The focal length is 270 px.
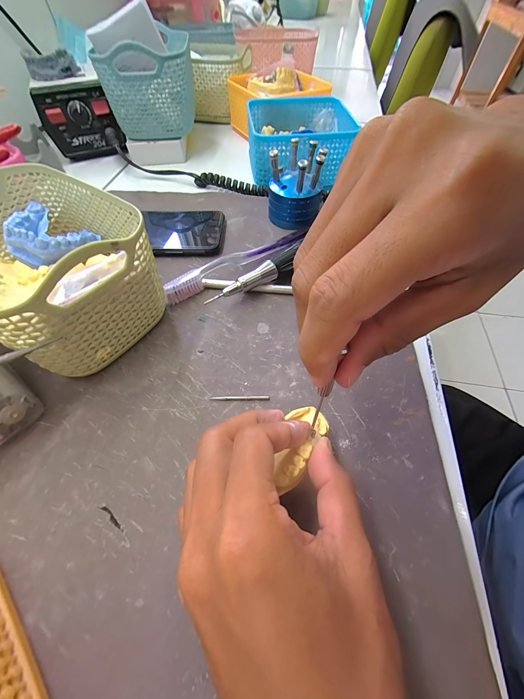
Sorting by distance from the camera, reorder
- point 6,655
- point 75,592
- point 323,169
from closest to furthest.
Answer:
point 6,655, point 75,592, point 323,169

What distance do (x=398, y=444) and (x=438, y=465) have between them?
25mm

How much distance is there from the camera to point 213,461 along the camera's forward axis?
0.121 m

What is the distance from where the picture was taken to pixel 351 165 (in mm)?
96

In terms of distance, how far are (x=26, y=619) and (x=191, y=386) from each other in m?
0.139

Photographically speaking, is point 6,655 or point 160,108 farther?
point 160,108

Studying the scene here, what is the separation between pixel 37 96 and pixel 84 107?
5.1 cm

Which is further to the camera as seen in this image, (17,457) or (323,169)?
(323,169)

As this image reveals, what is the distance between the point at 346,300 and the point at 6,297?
238mm

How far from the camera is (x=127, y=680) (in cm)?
11.9

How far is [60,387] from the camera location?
198 millimetres

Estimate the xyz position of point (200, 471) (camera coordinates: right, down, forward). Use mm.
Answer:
(-27, 54, 118)

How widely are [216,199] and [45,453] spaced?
0.319 meters

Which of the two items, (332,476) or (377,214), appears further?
(332,476)

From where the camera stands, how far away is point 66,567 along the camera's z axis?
0.461 ft

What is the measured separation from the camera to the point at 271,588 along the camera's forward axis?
0.271ft

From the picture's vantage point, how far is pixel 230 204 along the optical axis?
0.333 m

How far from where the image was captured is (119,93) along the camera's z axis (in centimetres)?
33.4

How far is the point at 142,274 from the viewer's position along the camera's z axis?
18.3cm

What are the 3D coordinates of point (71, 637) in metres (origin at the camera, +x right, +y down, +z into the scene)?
(-0.090, 0.136, 0.126)

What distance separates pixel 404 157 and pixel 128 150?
1.479ft

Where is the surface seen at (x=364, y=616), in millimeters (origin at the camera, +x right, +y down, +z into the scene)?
(36, 92, 92)

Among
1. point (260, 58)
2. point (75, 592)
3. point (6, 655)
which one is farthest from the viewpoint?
point (260, 58)
